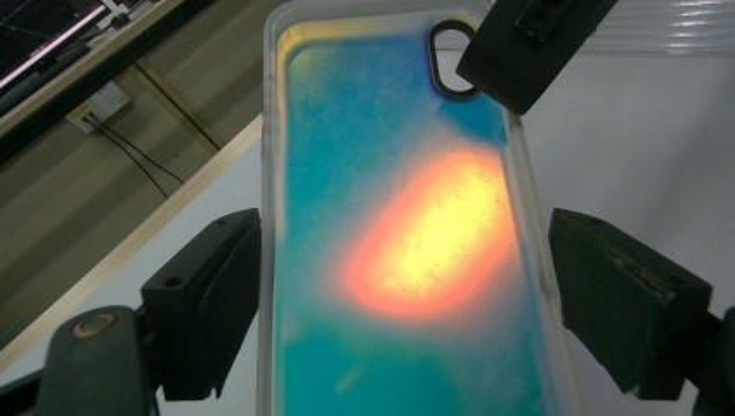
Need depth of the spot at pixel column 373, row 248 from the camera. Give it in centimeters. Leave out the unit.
8.5
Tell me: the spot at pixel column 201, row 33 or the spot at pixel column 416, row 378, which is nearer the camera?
spot at pixel column 416, row 378
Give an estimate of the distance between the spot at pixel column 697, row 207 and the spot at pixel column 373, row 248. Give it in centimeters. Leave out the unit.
15.5
